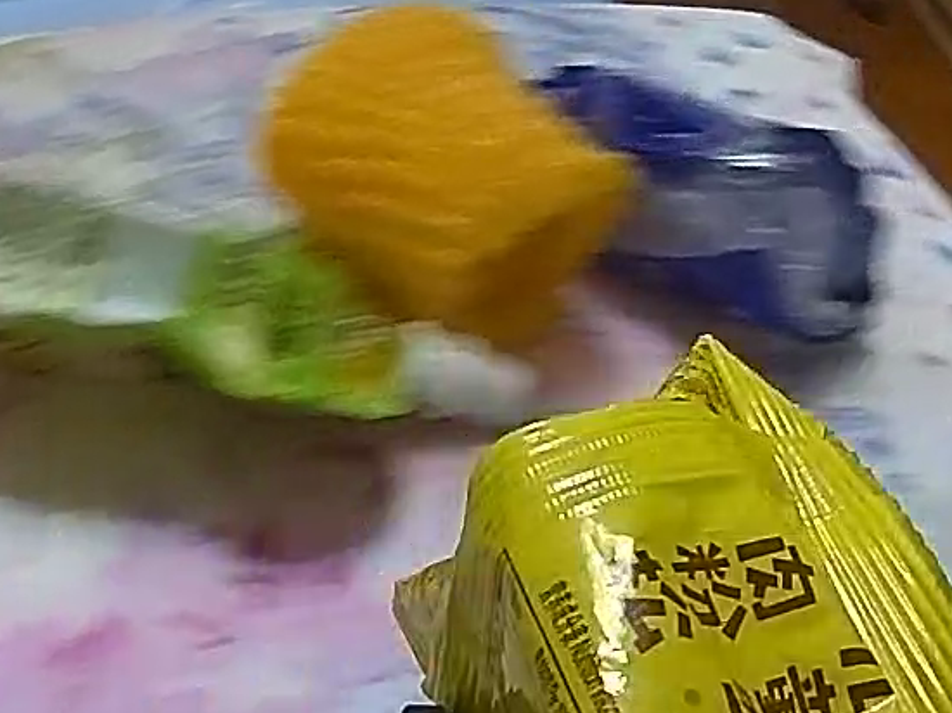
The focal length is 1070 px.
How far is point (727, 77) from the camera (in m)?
0.358
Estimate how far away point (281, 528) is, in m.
0.206
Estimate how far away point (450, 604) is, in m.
0.111
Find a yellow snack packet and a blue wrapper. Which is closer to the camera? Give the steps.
Yellow snack packet: at (700, 653), depth ≈ 8.7 cm
Blue wrapper: at (757, 222), depth ≈ 23.4 cm
Depths: 8.7 < 23.4
Closer: yellow snack packet
